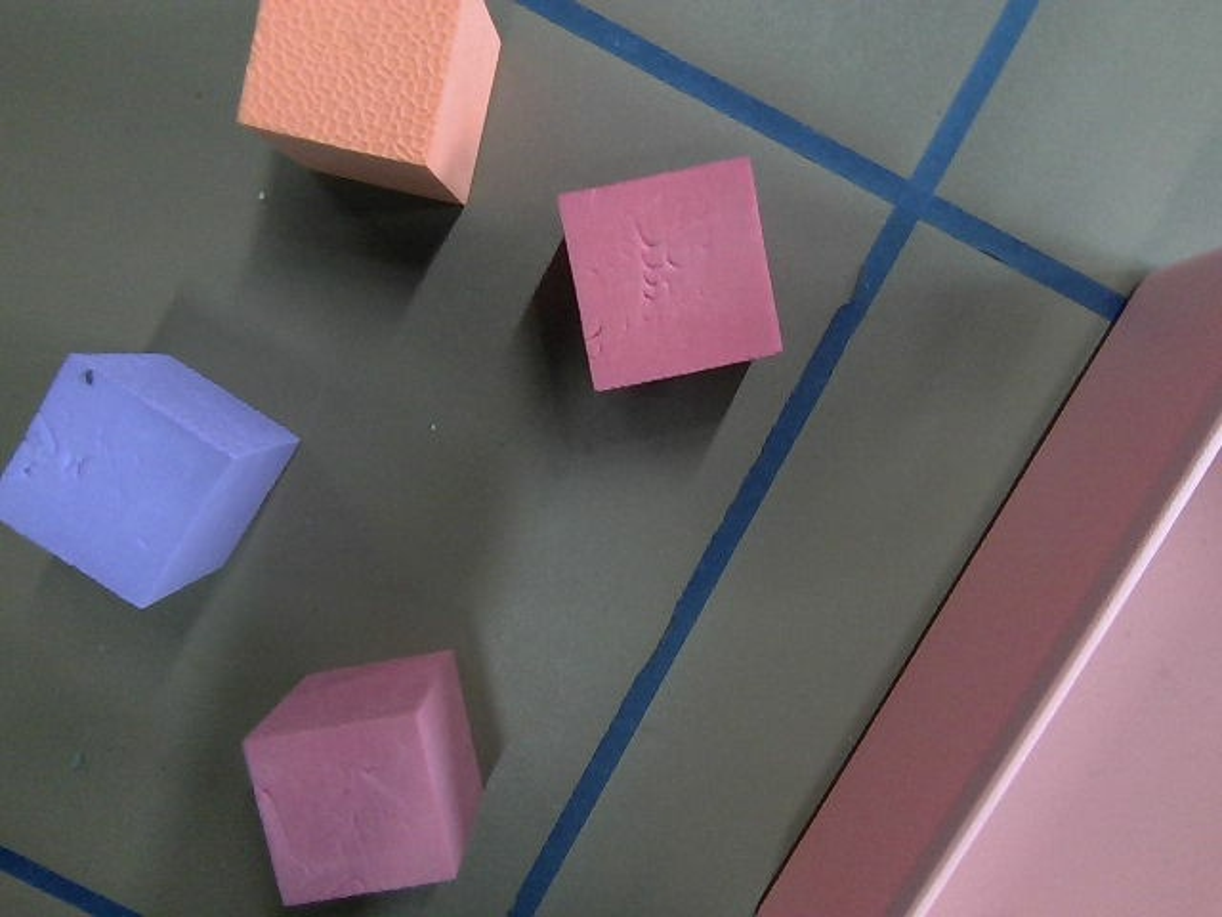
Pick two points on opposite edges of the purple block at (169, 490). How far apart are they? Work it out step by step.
True span ~ 7.8 cm
Endpoints: (41, 411), (240, 535)
Apparent span = sqrt((240 - 41)**2 + (535 - 411)**2) = 234 px
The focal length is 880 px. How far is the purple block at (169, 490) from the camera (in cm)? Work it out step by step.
Distance = focal length * true span / apparent span = 880 * 7.8 / 234 = 29.3 cm
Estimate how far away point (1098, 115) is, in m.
0.32
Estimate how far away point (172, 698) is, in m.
0.35
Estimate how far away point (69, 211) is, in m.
0.33
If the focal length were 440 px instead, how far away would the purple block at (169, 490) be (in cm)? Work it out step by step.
Distance = focal length * true span / apparent span = 440 * 7.8 / 234 = 14.7 cm
